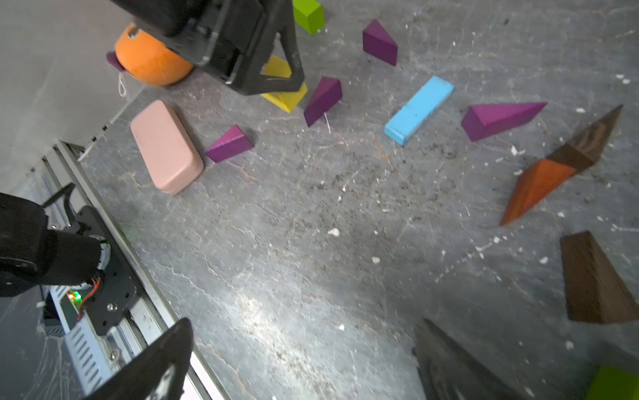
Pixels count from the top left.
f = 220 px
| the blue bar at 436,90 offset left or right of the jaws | 5.9 in right |
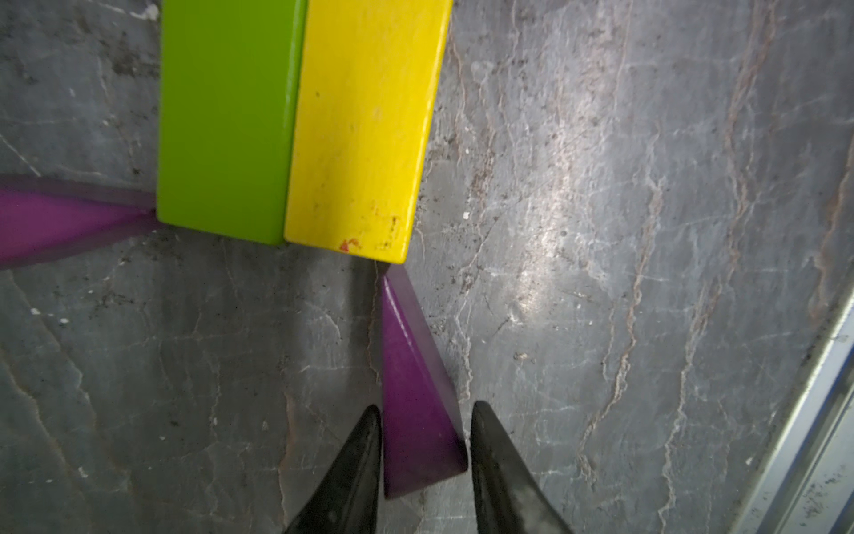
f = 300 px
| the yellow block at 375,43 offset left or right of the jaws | 0.4 in left |
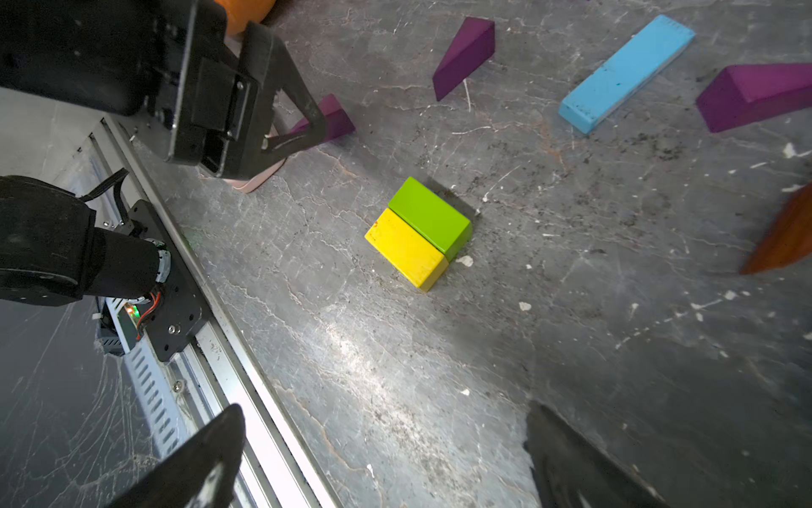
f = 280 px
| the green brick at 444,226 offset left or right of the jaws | 1.4 in right |
